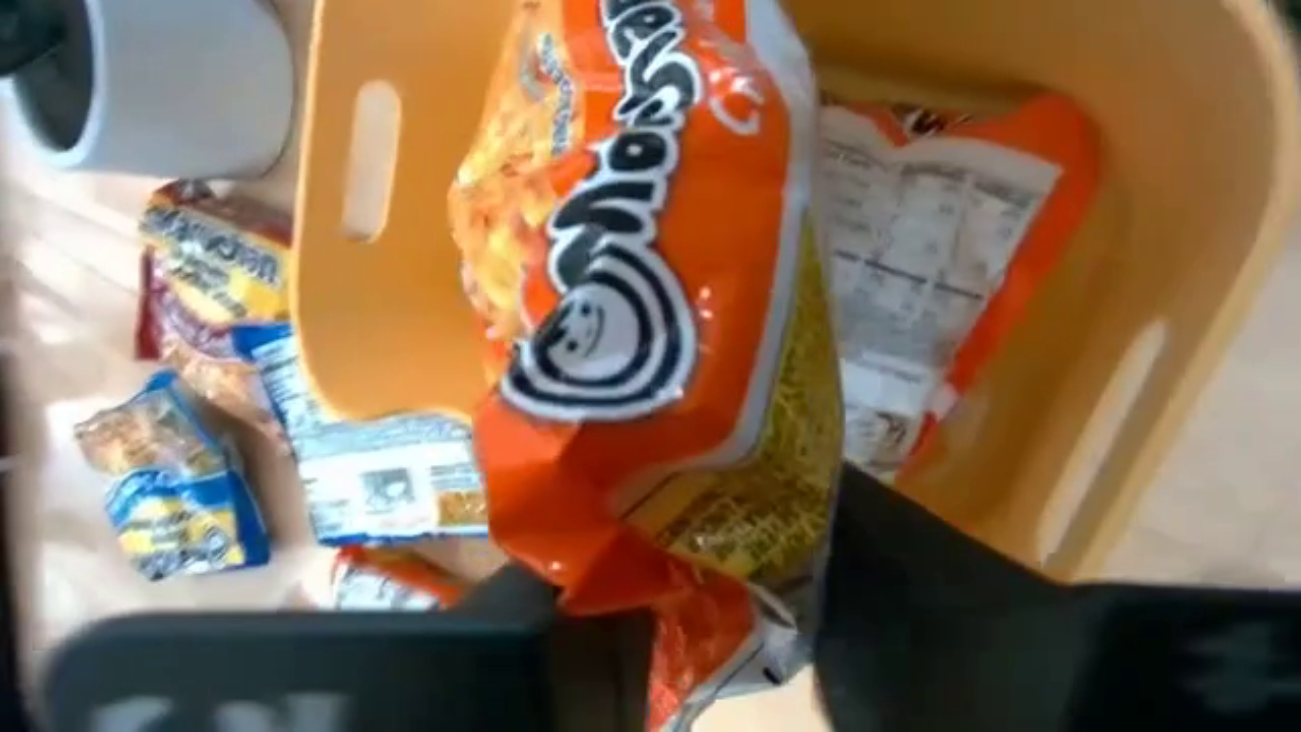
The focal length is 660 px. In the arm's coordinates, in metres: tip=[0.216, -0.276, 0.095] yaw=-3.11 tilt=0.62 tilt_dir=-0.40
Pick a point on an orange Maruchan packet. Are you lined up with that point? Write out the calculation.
Orange Maruchan packet: pixel (633, 306)
Going straight down, the gripper lands at: (839, 417)
Gap right in the picture ≈ 0.015 m, ignoring height (the point only appears left of the landing spot because of the viewpoint)
Gap up in the picture ≈ 0.030 m
Picture right, in the arm's axes = (cos(yaw), sin(yaw)) = (cos(-3.11), sin(-3.11)) = (-1.000, -0.032)
Picture up, in the arm's axes = (-sin(yaw), cos(yaw)) = (0.032, -1.000)
Move = gap right × picture right + gap up × picture up = 0.015 × (-1.000, -0.032) + 0.030 × (0.032, -1.000) = (-0.014, -0.030) m
Target = tip + move = (0.216, -0.276) + (-0.014, -0.030) = (0.202, -0.306) m
Distance to move = √((-0.014)² + (-0.030)²) = 0.033 m
Lined up (within 0.02 m)? 0.033 ≥ 0.02, so no
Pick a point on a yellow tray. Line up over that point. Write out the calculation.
Yellow tray: pixel (407, 306)
Going straight down, the gripper lands at: (839, 417)
Gap right in the picture ≈ -0.135 m
Gap up in the picture ≈ 0.025 m
Picture right, in the arm's axes = (cos(yaw), sin(yaw)) = (cos(-3.11), sin(-3.11)) = (-1.000, -0.032)
Picture up, in the arm's axes = (-sin(yaw), cos(yaw)) = (0.032, -1.000)
Move = gap right × picture right + gap up × picture up = -0.135 × (-1.000, -0.032) + 0.025 × (0.032, -1.000) = (0.136, -0.021) m
Target = tip + move = (0.216, -0.276) + (0.136, -0.021) = (0.352, -0.297) m
Distance to move = √(0.136² + (-0.021)²) = 0.138 m
Lined up before moving (within 0.02 m)? 0.138 ≥ 0.02, so no
